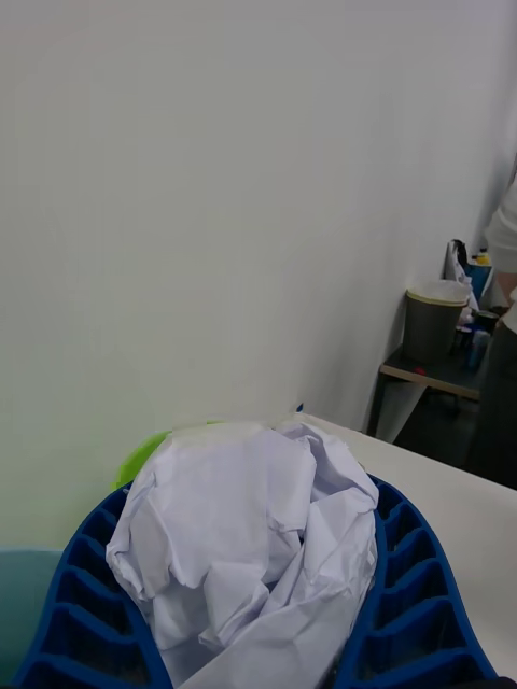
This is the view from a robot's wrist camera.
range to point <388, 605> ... 3.5 inches
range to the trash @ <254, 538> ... 3.4 inches
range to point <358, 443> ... 31.4 inches
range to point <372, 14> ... 28.2 inches
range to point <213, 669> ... 3.0 inches
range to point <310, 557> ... 3.4 inches
